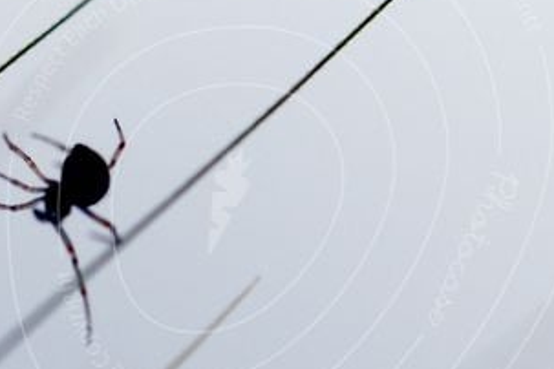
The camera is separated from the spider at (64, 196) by 0.115m.
